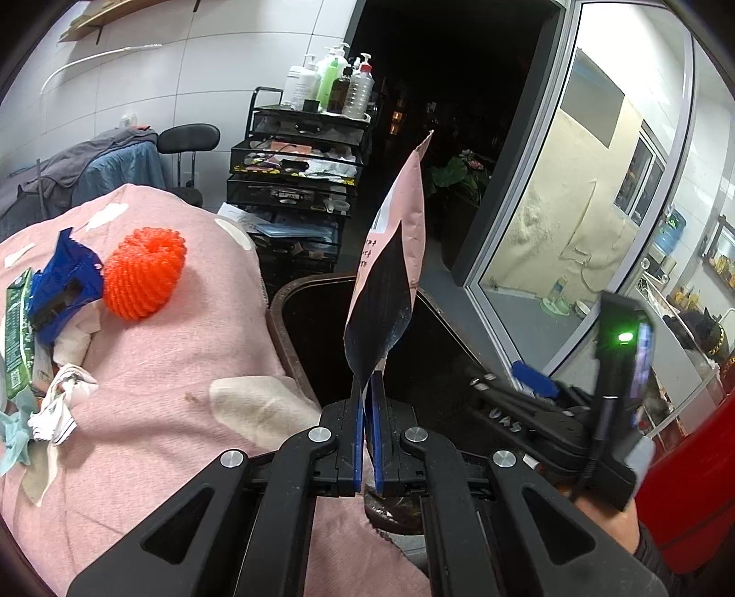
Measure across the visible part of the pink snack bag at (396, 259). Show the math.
Actual span ≈ 2.3 cm
Opposite edges: (362, 252), (421, 265)
Apparent span = √((421 − 362)² + (265 − 252)²) = 60 px
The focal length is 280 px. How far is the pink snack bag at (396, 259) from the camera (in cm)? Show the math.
Distance from the camera = focal length × actual span ÷ apparent span = 280 × 2.3 ÷ 60 = 10.7 cm
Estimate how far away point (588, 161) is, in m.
1.141
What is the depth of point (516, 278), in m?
1.686
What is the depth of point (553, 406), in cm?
13.6
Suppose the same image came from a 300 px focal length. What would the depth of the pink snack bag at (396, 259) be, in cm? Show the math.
Distance from the camera = focal length × actual span ÷ apparent span = 300 × 2.3 ÷ 60 = 11.5 cm
